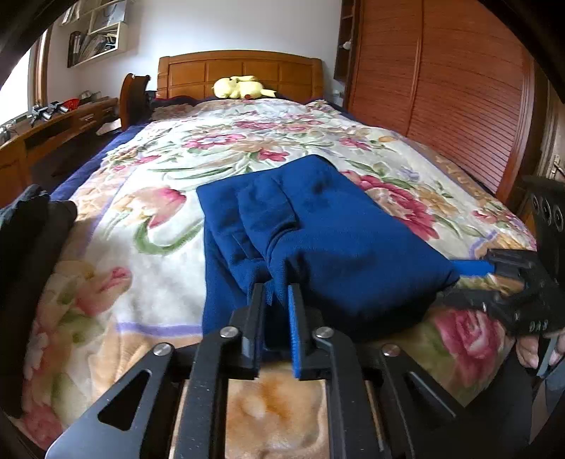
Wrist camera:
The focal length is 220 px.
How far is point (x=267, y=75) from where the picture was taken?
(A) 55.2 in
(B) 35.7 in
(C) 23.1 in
(A)
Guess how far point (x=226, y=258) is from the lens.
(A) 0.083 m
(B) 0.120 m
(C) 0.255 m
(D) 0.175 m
(D)
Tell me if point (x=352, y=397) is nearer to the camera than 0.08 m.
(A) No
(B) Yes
(B)
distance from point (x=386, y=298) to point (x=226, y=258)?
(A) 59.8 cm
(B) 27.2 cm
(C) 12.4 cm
(C)
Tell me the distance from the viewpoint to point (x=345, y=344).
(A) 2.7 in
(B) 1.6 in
(A)
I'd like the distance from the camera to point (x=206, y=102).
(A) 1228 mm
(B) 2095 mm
(A)
